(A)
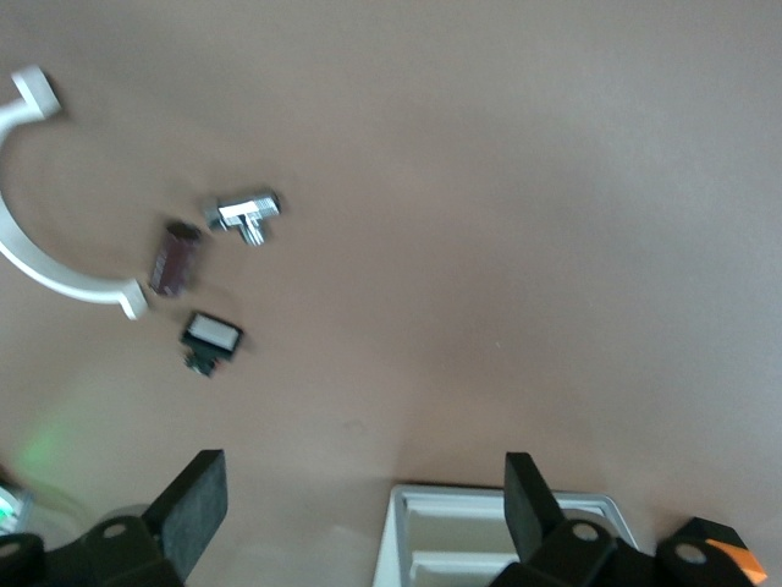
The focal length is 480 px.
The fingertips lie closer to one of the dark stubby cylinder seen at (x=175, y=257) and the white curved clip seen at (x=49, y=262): the dark stubby cylinder.
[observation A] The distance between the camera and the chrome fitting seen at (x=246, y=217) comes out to 37.8 cm.
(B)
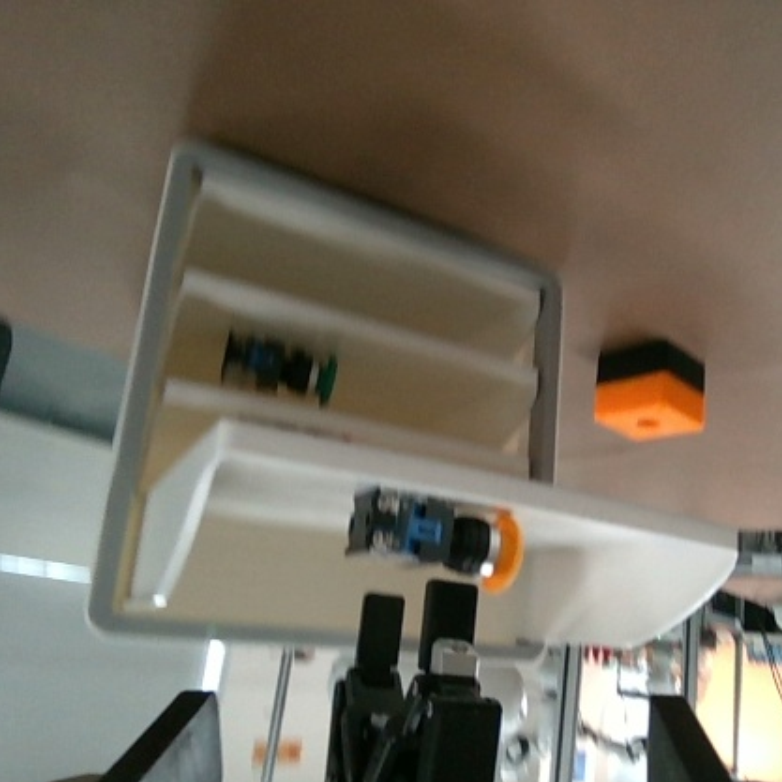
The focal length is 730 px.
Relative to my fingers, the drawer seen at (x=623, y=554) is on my right.
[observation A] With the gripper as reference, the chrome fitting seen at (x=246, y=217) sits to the left.
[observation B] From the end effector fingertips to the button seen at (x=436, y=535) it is 16.5 cm.
